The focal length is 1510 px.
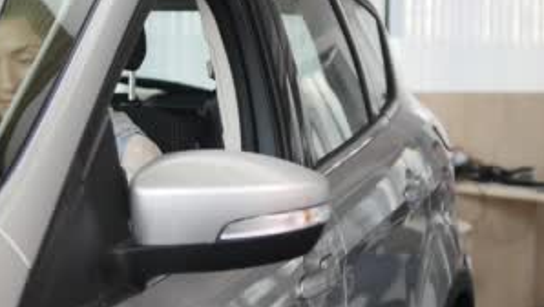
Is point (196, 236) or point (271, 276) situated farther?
point (271, 276)

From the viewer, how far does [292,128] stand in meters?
2.43

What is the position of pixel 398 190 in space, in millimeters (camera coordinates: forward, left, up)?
(2939, -248, -73)

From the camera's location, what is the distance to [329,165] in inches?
102

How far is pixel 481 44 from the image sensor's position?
10.3 m

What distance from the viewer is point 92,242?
1.62m

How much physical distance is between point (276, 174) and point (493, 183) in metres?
6.41

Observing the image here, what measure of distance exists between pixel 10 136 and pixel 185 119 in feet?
4.30

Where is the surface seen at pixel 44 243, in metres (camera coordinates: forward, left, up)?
(1.53, 0.23, -0.09)

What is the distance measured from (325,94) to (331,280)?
523 mm

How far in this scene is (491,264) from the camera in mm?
8228

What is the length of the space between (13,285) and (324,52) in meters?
1.49

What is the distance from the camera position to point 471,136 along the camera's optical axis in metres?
8.23

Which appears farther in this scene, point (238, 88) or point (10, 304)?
point (238, 88)

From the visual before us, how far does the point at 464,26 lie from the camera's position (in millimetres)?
10185

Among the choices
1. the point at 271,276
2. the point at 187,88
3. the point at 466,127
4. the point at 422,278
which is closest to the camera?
the point at 271,276

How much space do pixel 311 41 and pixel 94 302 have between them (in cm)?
126

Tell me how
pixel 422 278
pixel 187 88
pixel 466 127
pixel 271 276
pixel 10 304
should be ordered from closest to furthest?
pixel 10 304, pixel 271 276, pixel 422 278, pixel 187 88, pixel 466 127

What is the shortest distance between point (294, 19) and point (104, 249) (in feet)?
3.71

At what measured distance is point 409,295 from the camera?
2.94m

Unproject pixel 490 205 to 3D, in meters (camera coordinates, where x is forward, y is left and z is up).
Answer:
(8.14, -1.18, -0.28)

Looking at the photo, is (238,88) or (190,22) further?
(190,22)

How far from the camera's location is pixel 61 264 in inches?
61.3
